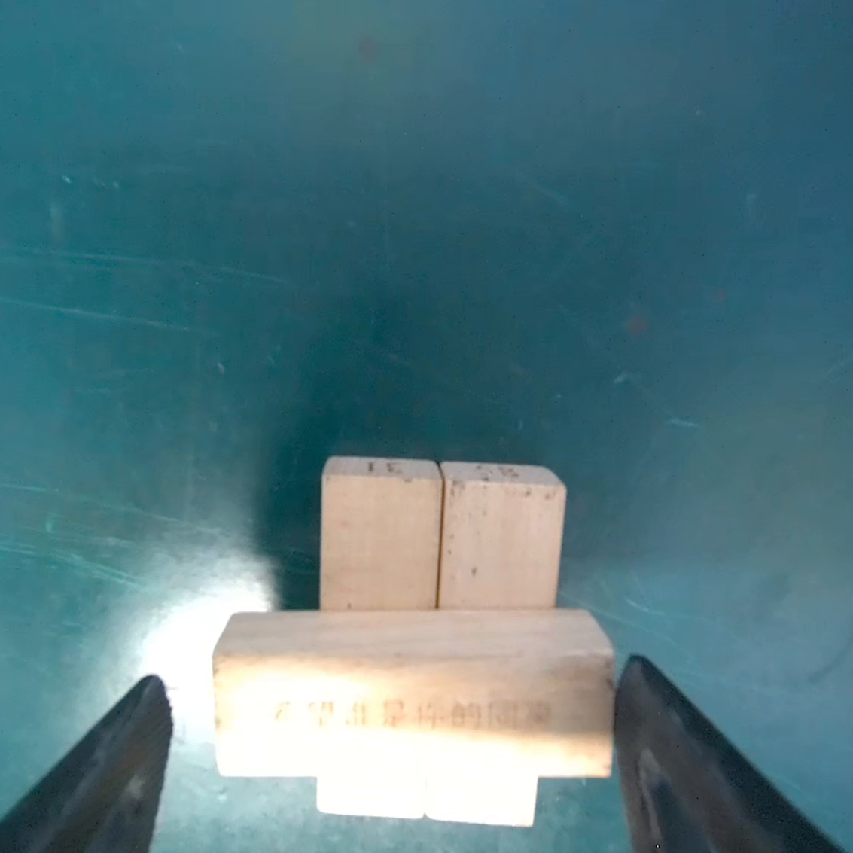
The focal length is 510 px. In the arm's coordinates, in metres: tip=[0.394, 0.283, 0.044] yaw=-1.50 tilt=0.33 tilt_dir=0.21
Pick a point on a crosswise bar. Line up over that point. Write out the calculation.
Crosswise bar: pixel (412, 690)
Spot straight below the gripper: (362, 699)
Offset right in the picture: about 0.009 m
Offset up in the picture: about 0.003 m
Picture right, in the arm's axes = (cos(yaw), sin(yaw)) = (cos(-1.50), sin(-1.50)) = (0.071, -0.997)
Picture up, in the arm's axes = (-sin(yaw), cos(yaw)) = (0.997, 0.071)
Move = offset right * picture right + offset up * picture up = 0.009 * (0.071, -0.997) + 0.003 * (0.997, 0.071) = (0.004, -0.009) m
Goal = tip + move = (0.394, 0.283) + (0.004, -0.009) = (0.398, 0.274) m
Distance to move = sqrt(0.004^2 + (-0.009)^2) = 0.010 m
Already lined up (within 0.02 m)? 0.010 < 0.02, so yes
